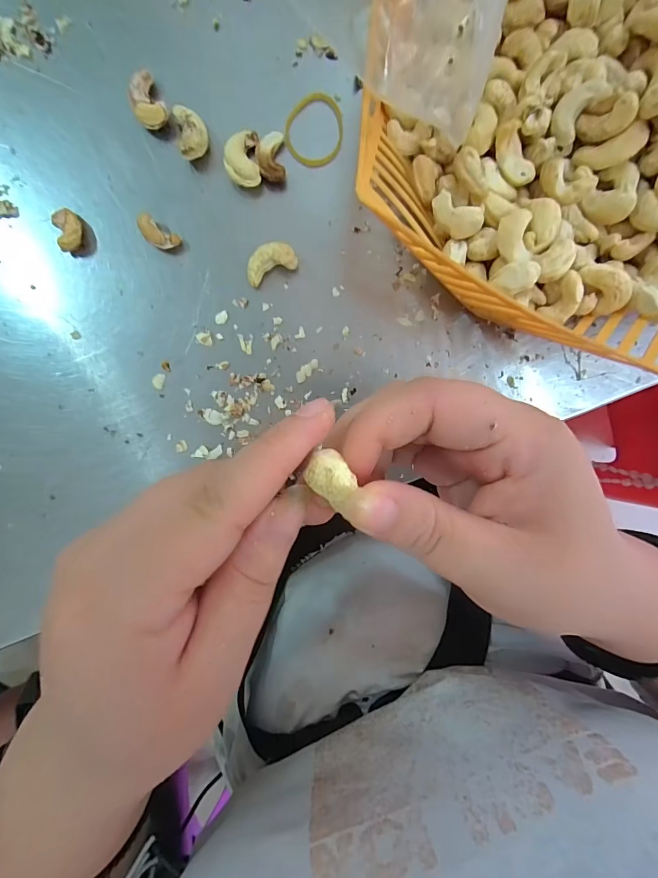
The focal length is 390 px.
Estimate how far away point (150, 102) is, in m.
0.19
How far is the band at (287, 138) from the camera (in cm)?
20.4
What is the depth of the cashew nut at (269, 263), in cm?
20.5
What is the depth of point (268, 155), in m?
0.20
